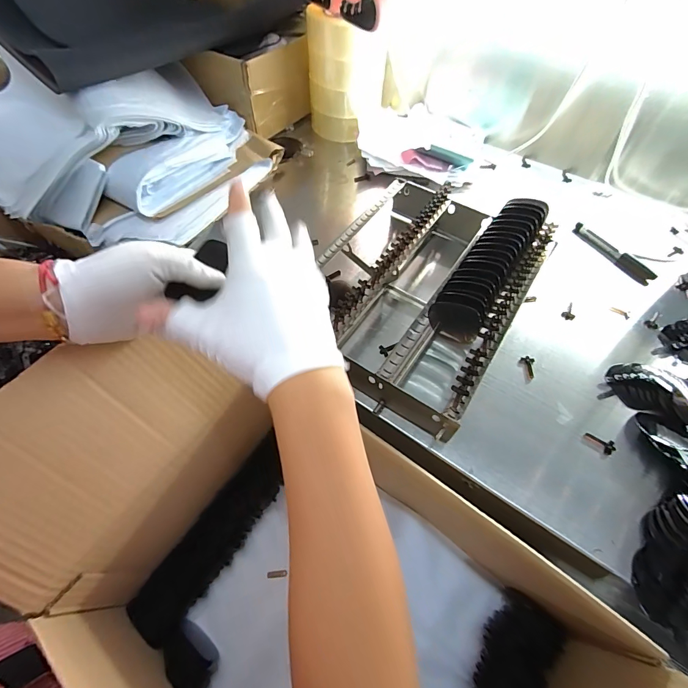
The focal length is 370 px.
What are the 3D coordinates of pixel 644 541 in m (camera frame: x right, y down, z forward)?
(0.285, 0.187, 0.347)

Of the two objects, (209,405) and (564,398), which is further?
(564,398)

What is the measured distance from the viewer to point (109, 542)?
0.316 m

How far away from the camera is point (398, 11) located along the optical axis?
677 millimetres

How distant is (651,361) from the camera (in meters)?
0.462

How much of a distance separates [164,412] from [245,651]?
0.910ft

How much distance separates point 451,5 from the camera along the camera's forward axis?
65.2 cm

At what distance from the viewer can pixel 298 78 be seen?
71.1 cm

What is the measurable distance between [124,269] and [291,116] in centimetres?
63.4

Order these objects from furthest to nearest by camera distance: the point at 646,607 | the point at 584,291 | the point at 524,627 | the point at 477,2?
the point at 477,2
the point at 584,291
the point at 524,627
the point at 646,607

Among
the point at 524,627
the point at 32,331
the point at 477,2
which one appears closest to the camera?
the point at 32,331

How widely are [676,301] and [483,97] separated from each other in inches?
21.12

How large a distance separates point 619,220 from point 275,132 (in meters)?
0.640

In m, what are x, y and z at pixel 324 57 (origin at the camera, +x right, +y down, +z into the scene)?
(-0.034, -0.485, 0.621)

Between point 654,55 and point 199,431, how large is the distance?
86.8cm

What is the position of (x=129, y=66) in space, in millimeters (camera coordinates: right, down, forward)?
(-312, -404, 535)

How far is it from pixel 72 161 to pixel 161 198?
0.398 ft

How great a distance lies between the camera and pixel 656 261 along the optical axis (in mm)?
563

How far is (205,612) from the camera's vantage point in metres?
0.413

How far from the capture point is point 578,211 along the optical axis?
624 millimetres

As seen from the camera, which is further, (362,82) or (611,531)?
(362,82)

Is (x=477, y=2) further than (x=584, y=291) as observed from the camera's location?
Yes

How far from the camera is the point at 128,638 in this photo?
1.172 ft
